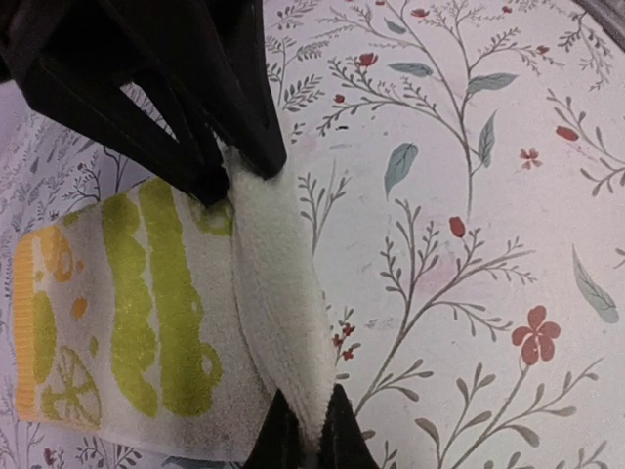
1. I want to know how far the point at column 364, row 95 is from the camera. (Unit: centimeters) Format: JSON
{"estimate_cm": 15.2}
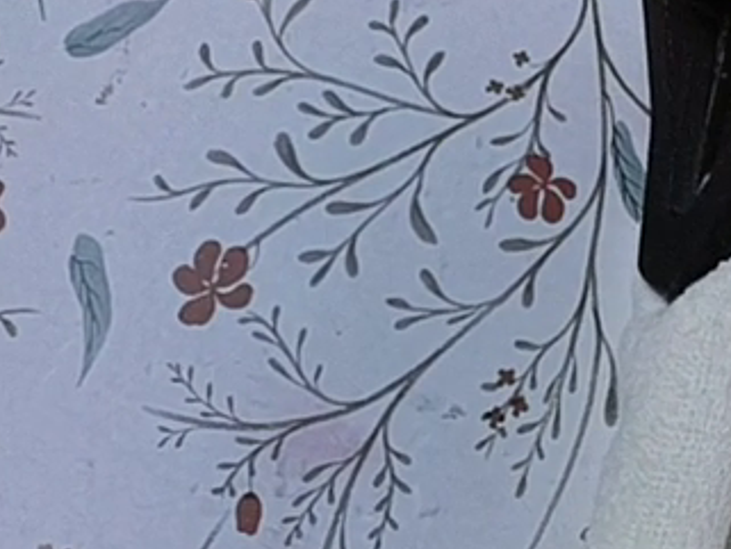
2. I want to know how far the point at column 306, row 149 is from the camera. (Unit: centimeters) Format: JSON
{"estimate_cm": 17.1}
